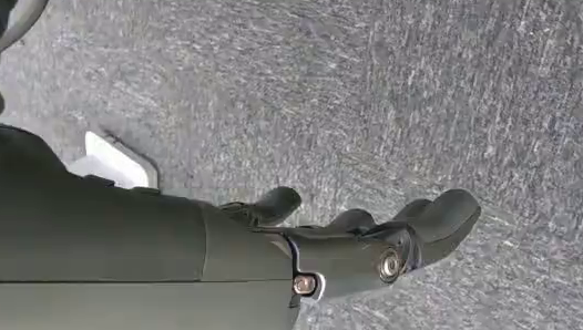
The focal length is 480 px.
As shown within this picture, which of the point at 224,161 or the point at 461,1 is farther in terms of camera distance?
the point at 224,161

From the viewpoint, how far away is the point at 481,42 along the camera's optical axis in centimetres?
59.2

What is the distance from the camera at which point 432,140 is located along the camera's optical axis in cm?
68.4

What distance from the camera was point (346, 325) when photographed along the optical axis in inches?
36.99

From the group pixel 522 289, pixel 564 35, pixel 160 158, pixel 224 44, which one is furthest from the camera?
pixel 160 158

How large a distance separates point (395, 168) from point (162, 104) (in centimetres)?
59.9

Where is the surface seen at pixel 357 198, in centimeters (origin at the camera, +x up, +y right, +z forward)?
(-5.8, 11.5, 81.9)

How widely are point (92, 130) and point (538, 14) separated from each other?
1.178 metres

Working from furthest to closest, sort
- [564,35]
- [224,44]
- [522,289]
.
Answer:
[224,44]
[522,289]
[564,35]

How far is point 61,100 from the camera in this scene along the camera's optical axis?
142.1 cm

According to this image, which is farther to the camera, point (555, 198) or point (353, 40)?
point (353, 40)

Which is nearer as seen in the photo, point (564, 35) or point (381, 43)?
point (564, 35)

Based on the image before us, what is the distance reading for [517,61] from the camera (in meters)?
0.569

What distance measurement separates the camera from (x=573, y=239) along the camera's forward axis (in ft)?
1.934

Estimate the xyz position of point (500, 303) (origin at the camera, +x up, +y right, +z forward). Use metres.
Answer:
(-0.210, 0.315, 0.695)

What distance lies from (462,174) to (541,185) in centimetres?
10.9

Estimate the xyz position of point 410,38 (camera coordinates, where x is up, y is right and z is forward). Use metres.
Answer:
(0.179, 0.168, 0.658)

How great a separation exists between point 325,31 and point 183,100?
420mm

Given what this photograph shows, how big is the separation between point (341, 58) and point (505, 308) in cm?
45.8

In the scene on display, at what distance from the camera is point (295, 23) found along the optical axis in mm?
788

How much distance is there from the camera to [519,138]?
0.597 meters

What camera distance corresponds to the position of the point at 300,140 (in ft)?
2.832

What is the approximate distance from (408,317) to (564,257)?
30.7 cm
